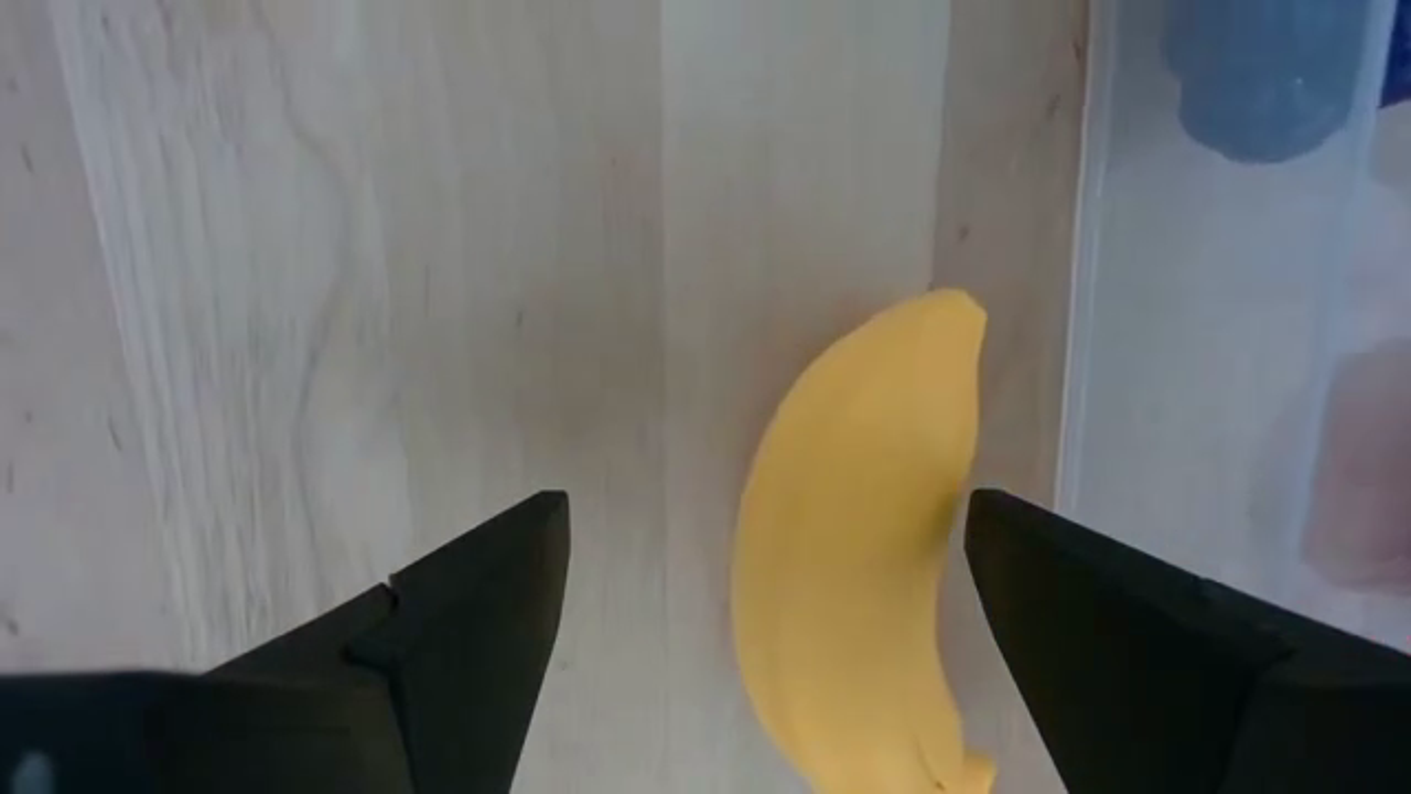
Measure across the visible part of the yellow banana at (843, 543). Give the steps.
Actual size ≈ 3.3 cm
Edges: (735, 546), (945, 542)
Apparent size = √((945 - 735)² + (546 - 542)²) = 210 px
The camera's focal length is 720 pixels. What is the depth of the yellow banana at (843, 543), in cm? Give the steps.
Distance from the camera = focal length × actual size / apparent size = 720 × 3.3 / 210 = 11.3 cm
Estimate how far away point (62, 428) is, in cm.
12.5
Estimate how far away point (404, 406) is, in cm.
12.6
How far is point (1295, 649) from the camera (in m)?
0.06
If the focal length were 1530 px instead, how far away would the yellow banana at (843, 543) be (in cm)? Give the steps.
Distance from the camera = focal length × actual size / apparent size = 1530 × 3.3 / 210 = 24.0 cm
